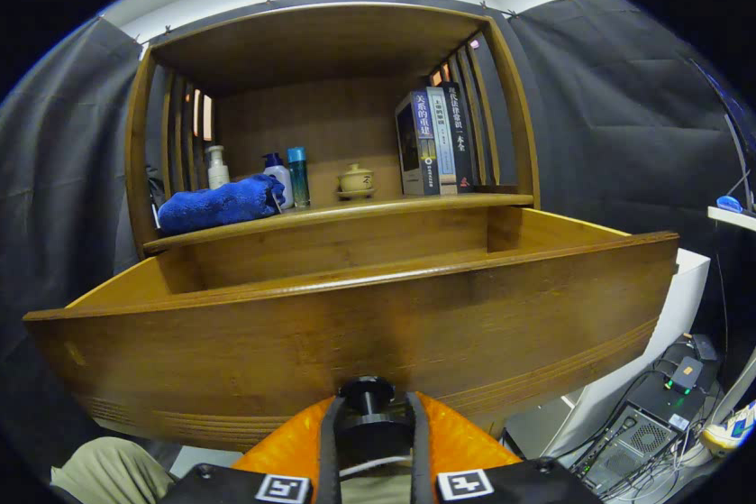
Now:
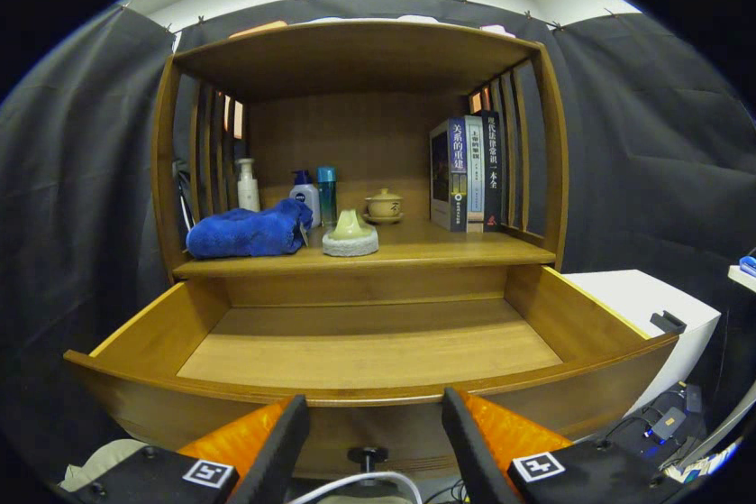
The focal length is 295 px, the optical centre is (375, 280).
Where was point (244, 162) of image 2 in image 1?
[214, 149]
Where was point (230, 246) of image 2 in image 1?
[202, 215]
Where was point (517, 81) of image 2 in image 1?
[472, 53]
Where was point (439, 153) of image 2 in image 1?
[405, 126]
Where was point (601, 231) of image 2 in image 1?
[575, 203]
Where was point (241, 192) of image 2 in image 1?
[211, 178]
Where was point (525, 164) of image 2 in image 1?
[489, 122]
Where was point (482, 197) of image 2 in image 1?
[452, 160]
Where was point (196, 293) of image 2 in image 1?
[169, 271]
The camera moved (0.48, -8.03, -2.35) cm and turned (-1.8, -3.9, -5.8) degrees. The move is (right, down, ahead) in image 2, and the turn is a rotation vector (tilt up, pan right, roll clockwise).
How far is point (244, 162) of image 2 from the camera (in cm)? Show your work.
Same point in image 1: (214, 149)
Lens distortion: too large to triangulate
Estimated depth ≈ 53.1 cm
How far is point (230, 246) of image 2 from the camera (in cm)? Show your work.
Same point in image 1: (202, 215)
Lens distortion: too large to triangulate
Estimated depth ≈ 37.5 cm
